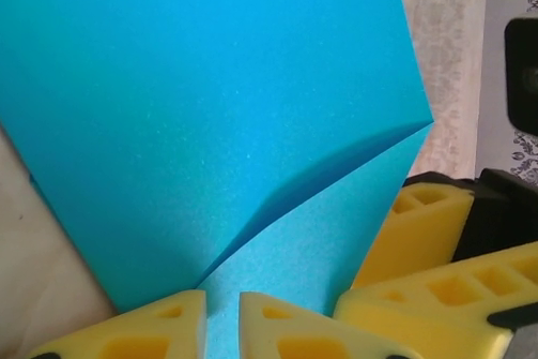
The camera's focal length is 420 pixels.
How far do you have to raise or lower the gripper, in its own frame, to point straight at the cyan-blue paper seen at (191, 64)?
Up: 5.1 centimeters
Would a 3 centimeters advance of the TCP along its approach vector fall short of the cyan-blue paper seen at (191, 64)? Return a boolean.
False
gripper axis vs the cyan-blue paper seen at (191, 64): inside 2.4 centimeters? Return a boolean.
False
